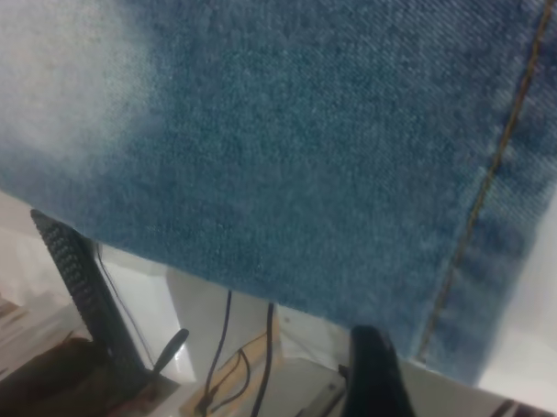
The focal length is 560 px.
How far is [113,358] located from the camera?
1.091 m

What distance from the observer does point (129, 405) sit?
3.409 feet

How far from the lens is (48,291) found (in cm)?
125.6

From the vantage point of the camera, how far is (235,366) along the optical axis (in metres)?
1.122

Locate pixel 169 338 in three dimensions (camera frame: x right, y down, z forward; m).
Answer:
(-0.197, 0.236, 1.008)

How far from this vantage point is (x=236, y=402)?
1131mm

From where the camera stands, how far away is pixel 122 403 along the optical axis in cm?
104.4

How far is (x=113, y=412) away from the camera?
1028 mm

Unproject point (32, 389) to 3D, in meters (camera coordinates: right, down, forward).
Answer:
(-0.475, 0.350, 1.082)

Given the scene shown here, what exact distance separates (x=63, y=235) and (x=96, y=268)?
0.087 meters

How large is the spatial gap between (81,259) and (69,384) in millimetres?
271

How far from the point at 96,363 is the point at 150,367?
0.119 metres

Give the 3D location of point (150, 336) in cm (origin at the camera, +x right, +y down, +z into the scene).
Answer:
(-24.0, 24.1, 104.5)

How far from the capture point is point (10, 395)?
1070 millimetres

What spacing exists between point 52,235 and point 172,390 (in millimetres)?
364

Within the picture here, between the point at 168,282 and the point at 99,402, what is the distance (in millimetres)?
307

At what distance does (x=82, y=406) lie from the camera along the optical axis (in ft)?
3.423
